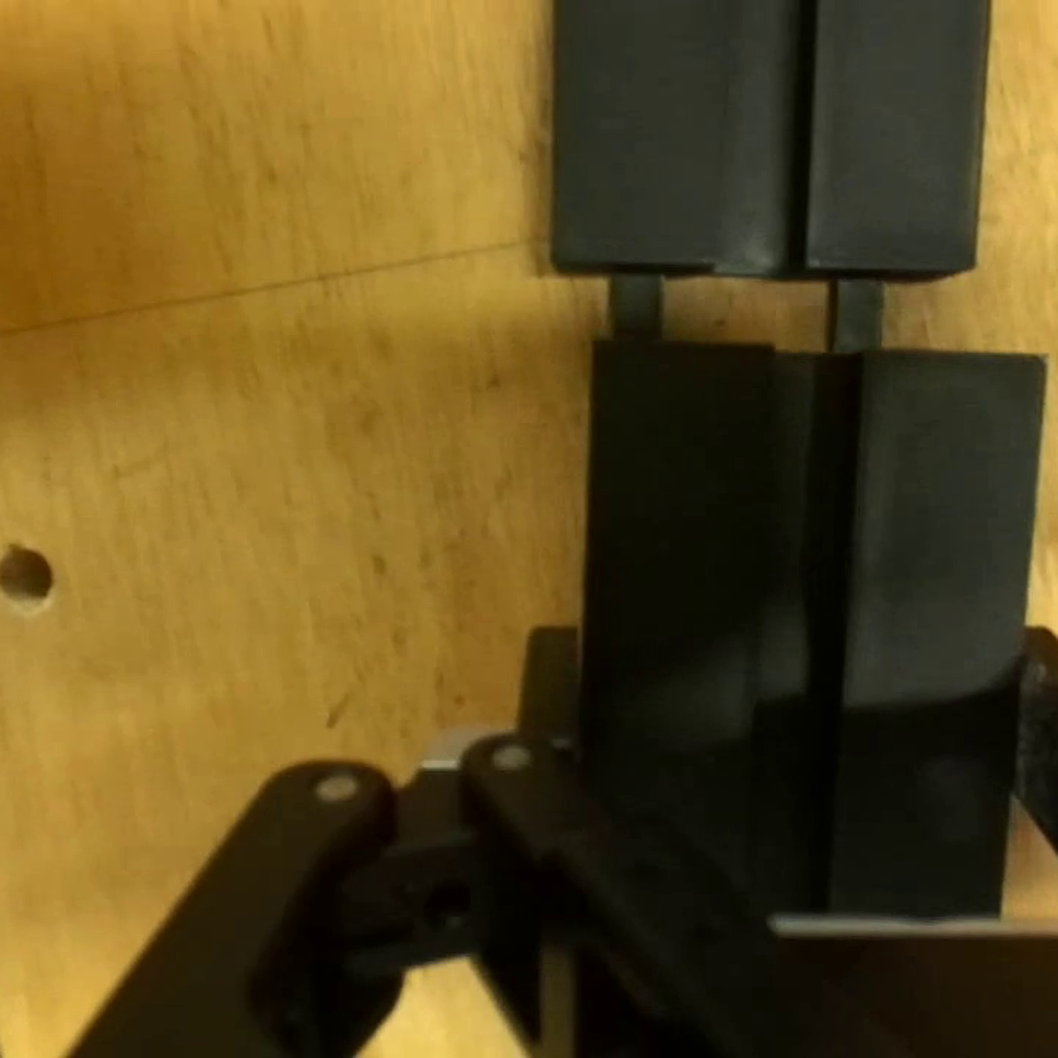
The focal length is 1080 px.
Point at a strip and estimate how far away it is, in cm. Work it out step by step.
Location: (897, 134)
Edge pixels: (810, 132), (982, 141)
Span in the image = √((982 - 810)² + (141 - 132)²) = 172 px
Real span ≈ 2.4 cm
Depth = focal length · real span / span in the image = 1080 · 2.4 / 172 = 15.1 cm
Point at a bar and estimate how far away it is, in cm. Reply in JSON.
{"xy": [948, 516], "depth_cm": 14.5}
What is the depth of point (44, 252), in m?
0.176
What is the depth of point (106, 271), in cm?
17.7
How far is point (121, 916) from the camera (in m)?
0.190
